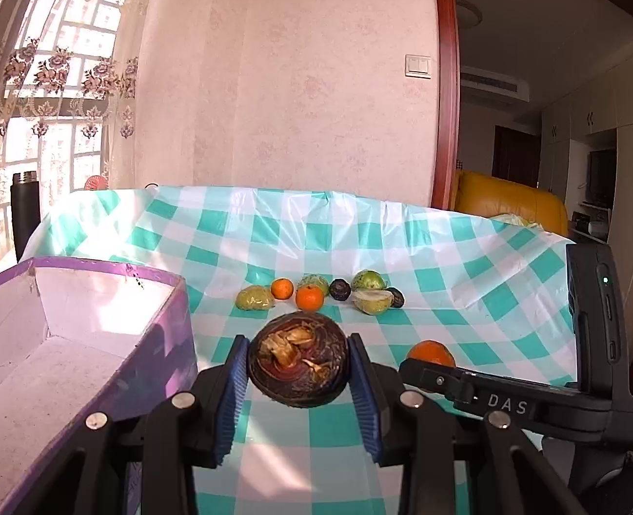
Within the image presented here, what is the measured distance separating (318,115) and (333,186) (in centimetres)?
27.0

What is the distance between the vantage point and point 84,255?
0.351 metres

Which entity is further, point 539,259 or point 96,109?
point 96,109

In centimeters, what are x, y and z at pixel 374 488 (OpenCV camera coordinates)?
(5.0, 18.3, 18.5)

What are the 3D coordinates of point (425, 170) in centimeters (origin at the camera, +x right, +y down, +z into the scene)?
(36.7, -29.3, 93.3)

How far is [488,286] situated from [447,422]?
1.723ft

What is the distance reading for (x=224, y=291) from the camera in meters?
0.497

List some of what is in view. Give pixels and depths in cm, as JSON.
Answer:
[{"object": "open purple box", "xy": [154, 339], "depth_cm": 16.7}, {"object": "checked tablecloth", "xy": [486, 290], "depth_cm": 50.1}]

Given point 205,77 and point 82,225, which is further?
point 205,77

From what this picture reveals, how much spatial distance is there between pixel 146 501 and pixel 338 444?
9.15 inches

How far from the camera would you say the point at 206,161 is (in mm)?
1008

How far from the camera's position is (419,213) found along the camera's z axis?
2.091 ft

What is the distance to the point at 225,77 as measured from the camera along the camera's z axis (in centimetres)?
98.5

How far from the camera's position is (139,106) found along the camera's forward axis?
96.7cm

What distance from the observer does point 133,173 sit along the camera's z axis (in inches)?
41.72

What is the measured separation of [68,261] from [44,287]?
0.054 m

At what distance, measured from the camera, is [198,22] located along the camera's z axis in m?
0.804
